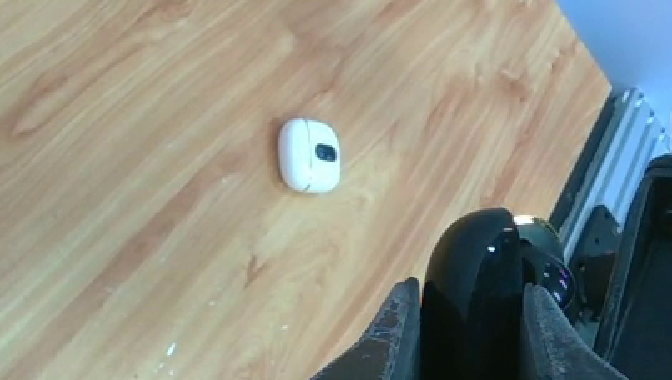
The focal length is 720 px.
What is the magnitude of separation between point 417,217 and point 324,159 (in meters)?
0.113

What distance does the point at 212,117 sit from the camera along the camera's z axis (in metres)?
0.513

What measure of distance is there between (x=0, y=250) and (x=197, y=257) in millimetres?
108

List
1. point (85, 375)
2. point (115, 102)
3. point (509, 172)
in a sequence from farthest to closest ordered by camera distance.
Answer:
point (509, 172), point (115, 102), point (85, 375)

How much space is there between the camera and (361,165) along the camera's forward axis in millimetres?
579

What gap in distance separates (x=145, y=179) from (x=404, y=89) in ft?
0.804

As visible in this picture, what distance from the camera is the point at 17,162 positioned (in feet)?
1.430

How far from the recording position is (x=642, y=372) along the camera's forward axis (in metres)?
0.141

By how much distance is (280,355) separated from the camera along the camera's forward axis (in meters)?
0.497

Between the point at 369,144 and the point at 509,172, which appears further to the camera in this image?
the point at 509,172

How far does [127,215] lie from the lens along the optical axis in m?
0.462

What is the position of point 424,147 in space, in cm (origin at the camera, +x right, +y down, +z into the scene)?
(7.8, -3.7, 62.5)

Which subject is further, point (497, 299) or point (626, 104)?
point (626, 104)

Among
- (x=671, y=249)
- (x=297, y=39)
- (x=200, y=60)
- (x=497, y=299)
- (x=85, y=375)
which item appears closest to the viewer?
(x=497, y=299)

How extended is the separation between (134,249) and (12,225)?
0.065m

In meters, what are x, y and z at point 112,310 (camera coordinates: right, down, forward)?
(-0.125, 0.070, 0.443)

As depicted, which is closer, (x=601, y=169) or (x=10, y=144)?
(x=10, y=144)

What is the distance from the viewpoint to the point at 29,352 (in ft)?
1.360

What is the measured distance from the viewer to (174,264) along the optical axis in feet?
1.549

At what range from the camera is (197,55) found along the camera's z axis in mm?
519

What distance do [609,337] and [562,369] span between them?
2.24 inches

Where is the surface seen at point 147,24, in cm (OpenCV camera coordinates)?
(-11.8, -10.7, 50.3)

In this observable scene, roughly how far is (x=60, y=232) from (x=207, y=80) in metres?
0.142
